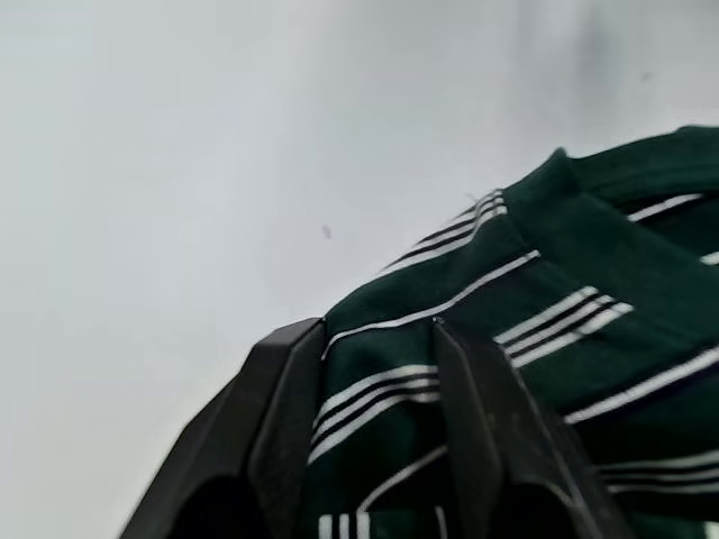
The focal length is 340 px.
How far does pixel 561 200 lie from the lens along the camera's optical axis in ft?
0.33

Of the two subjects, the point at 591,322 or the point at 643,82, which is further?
the point at 643,82

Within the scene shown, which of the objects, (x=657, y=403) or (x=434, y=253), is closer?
(x=657, y=403)

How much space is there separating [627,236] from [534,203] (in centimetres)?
2.6

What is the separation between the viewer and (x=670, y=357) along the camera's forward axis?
80mm

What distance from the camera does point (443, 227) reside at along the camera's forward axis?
124mm

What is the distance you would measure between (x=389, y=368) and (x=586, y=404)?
49 mm

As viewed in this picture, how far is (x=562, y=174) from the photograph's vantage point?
0.10 metres

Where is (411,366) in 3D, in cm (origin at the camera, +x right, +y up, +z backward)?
(1.2, -2.0, -9.1)

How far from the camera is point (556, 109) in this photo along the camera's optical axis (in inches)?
5.15

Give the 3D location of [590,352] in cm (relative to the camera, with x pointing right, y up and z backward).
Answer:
(5.7, -1.6, -8.7)

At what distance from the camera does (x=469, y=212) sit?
120 mm

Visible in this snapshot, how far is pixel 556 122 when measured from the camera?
13.0cm

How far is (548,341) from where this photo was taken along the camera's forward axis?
0.302 feet

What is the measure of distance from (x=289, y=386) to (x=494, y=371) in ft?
0.13

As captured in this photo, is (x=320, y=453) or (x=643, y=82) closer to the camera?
(x=320, y=453)

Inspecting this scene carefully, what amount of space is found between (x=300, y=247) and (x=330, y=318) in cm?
3.6

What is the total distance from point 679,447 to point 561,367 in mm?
28

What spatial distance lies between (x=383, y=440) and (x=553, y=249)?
0.07 meters

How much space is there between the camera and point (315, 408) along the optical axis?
0.294 ft

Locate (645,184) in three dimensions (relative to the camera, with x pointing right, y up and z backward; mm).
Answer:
(80, 31, -98)
